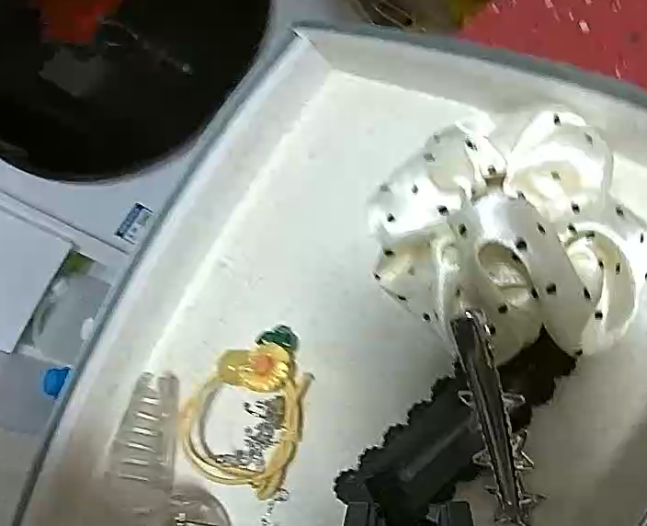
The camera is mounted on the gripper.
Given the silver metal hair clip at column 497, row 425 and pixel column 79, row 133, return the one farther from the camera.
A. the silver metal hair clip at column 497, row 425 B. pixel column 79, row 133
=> B. pixel column 79, row 133
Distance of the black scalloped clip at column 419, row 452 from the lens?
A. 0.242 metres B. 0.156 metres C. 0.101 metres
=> B. 0.156 metres
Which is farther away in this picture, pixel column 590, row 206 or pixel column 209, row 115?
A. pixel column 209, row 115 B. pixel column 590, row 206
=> A. pixel column 209, row 115
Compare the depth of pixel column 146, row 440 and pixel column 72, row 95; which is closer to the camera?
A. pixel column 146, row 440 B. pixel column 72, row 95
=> A. pixel column 146, row 440
